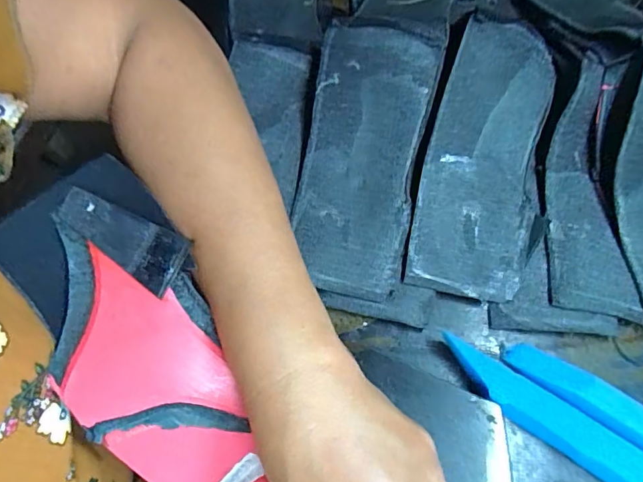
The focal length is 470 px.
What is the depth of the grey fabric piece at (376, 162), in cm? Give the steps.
Endpoints: (387, 26), (335, 293)
Actual size ≈ 20.5 cm
Apparent size = √((387 − 335)² + (293 − 26)²) = 272 px
Depth = focal length × actual size / apparent size = 470 × 20.5 / 272 = 35.4 cm
